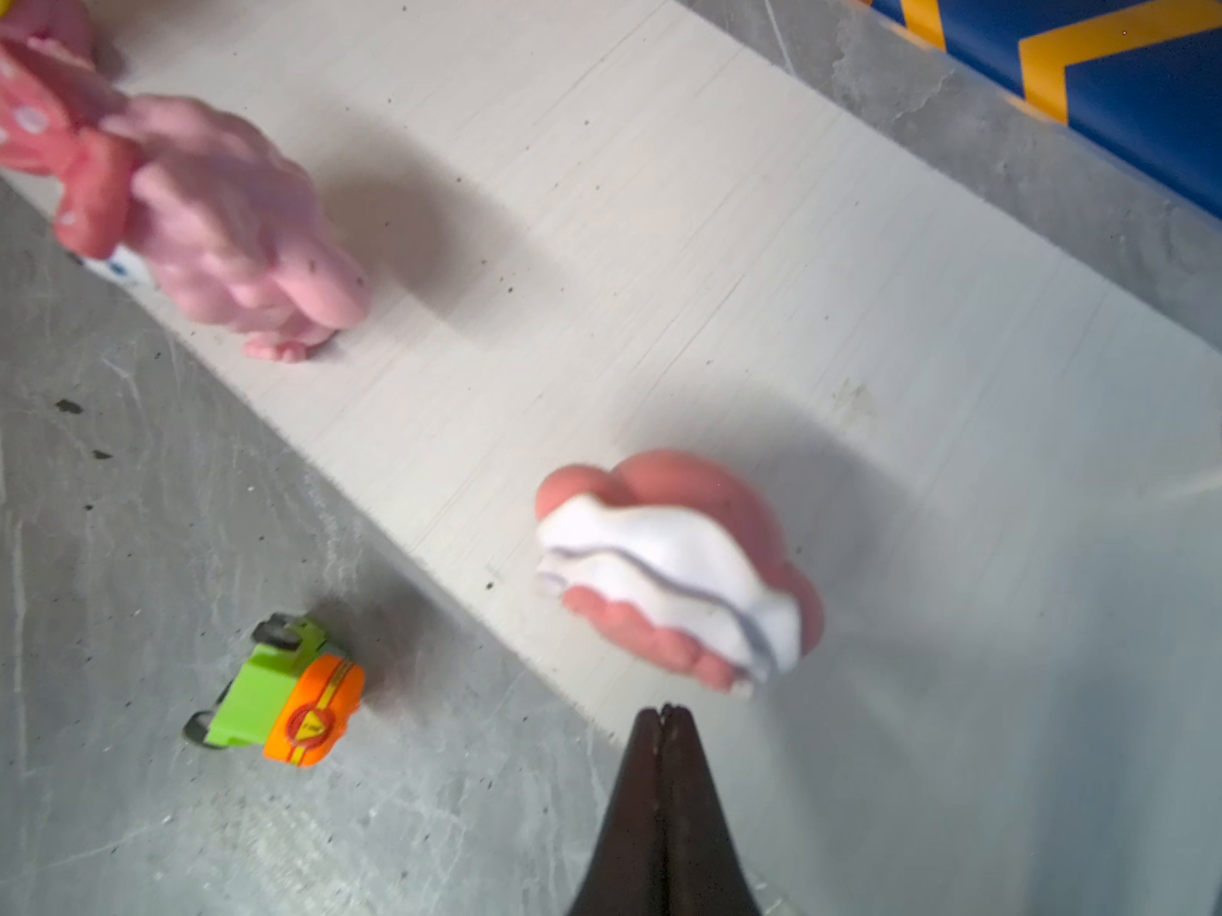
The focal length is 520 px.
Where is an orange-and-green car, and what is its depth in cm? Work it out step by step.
Location: (290, 700)
Edges: (239, 672), (336, 742)
Span in the image = sqrt((336 - 239)^2 + (742 - 672)^2) = 120 px
True span ≈ 3.2 cm
Depth = focal length * true span / span in the image = 520 * 3.2 / 120 = 13.9 cm
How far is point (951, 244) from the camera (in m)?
0.173
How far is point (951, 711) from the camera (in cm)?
13.2
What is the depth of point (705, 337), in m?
0.158
